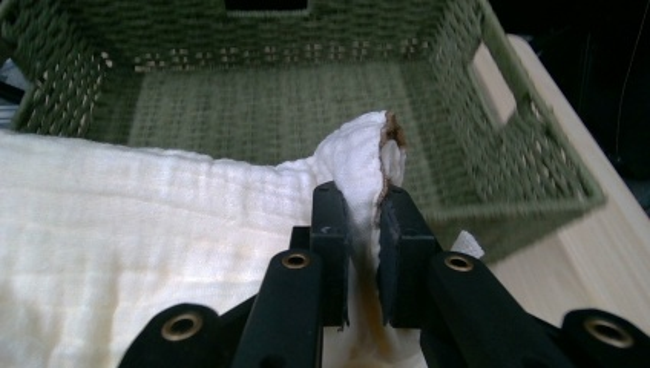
Q: From the camera's viewpoint, is the surface at 557,74 closer in than the surface at 480,141? Return a boolean.
A: False
Q: What's the depth to the surface at 92,91?
A: It's 33.9 cm away.
Q: which of the surface at 433,256 and the surface at 643,215 does the camera see from farther away
A: My answer is the surface at 643,215.
